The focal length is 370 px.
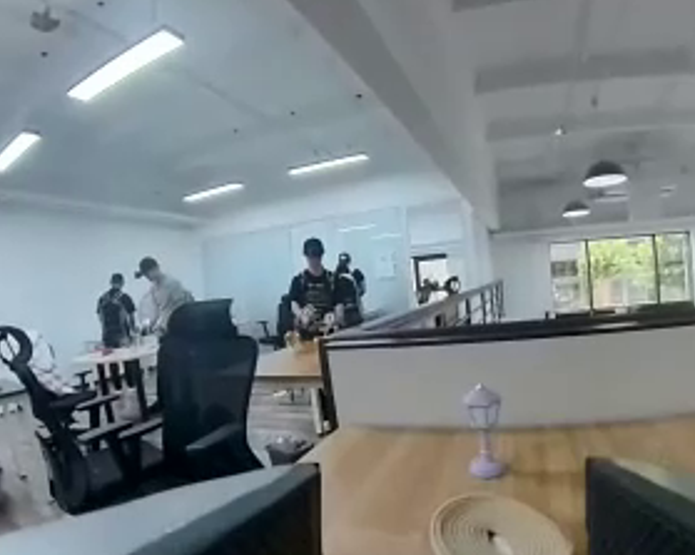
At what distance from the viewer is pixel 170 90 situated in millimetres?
4262

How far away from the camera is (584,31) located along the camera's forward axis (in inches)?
123.04

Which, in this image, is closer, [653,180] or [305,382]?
[305,382]

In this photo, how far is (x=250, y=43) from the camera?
11.795 feet

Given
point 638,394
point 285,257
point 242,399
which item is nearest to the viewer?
point 638,394

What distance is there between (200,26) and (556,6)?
3.43m

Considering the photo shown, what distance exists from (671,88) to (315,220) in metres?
5.81

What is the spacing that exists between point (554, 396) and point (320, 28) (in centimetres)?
154.5

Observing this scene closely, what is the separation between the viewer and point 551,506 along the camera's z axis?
0.52 meters

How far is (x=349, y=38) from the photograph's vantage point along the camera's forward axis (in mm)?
1432

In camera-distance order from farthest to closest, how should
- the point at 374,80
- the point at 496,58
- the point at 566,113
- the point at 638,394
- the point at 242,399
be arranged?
1. the point at 566,113
2. the point at 496,58
3. the point at 374,80
4. the point at 242,399
5. the point at 638,394

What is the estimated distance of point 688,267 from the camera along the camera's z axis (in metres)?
4.41

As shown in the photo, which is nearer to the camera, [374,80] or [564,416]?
[564,416]

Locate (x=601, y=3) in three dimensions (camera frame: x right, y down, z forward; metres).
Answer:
(2.336, -2.858, 2.709)

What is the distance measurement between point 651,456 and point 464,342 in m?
0.55

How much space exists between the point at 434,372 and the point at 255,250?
19.401ft

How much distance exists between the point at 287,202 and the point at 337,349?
18.450ft

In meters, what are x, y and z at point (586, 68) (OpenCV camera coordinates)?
(2.823, -2.724, 3.715)

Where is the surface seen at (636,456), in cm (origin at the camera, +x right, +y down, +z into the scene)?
(57.7, 38.6, 57.7)

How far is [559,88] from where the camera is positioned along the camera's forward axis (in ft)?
13.62

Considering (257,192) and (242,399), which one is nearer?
(242,399)

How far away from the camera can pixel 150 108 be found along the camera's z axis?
4.59 meters

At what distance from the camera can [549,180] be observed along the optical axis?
18.077 feet
